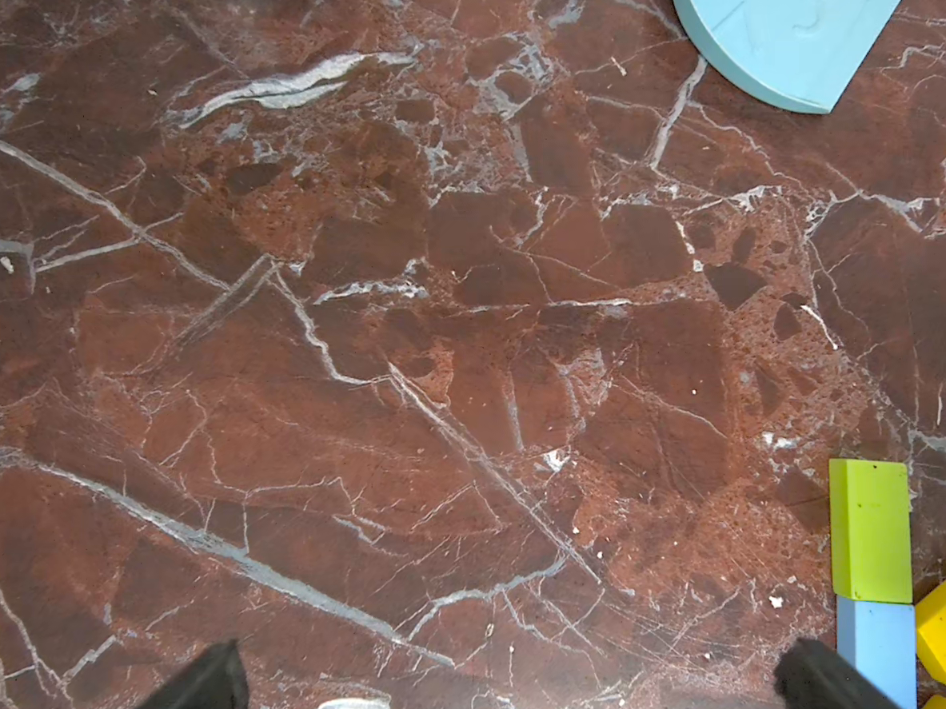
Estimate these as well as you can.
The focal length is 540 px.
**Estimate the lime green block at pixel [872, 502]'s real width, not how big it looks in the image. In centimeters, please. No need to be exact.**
Approximately 3 centimeters.

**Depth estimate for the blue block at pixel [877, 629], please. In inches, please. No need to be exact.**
Roughly 10 inches from the viewpoint.

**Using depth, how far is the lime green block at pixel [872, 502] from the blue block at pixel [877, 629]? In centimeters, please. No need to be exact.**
Around 5 centimeters, point to point.

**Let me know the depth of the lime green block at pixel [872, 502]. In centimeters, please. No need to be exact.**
It's about 25 centimeters away.

